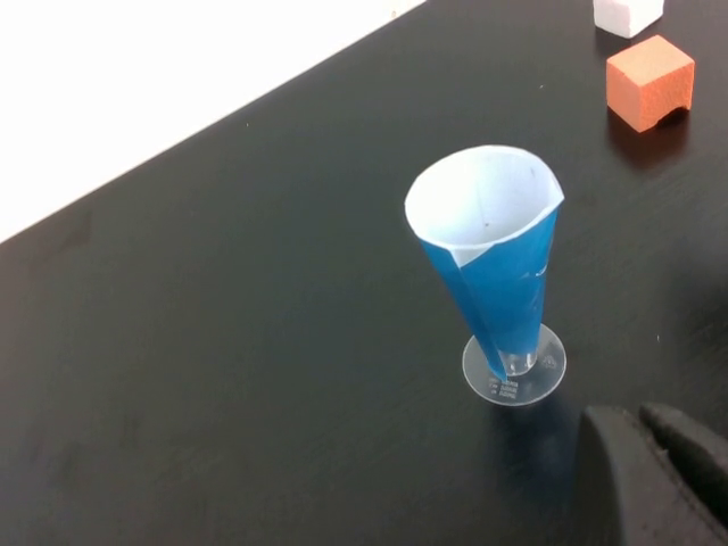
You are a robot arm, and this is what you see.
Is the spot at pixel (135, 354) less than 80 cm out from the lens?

Yes

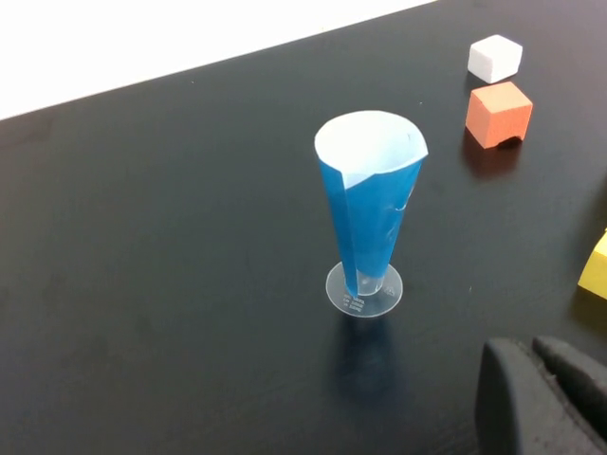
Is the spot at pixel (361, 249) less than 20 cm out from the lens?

No

